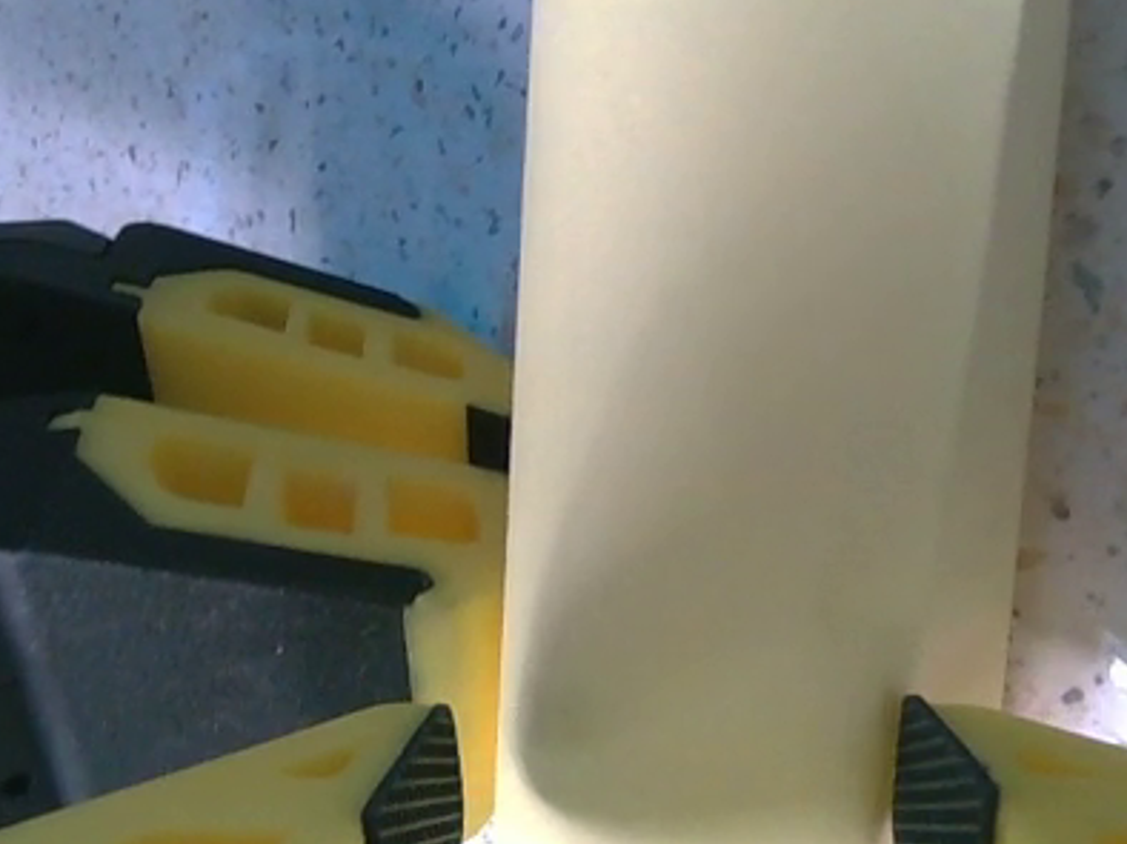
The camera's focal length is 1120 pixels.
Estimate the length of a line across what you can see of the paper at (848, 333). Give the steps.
Actual span ≈ 4.6 cm
Edges: (518, 314), (1038, 344)
Span in the image = √((1038 − 518)² + (344 − 314)²) = 521 px
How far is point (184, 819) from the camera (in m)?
0.07
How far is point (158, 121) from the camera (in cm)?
23.5
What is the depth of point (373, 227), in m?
0.18
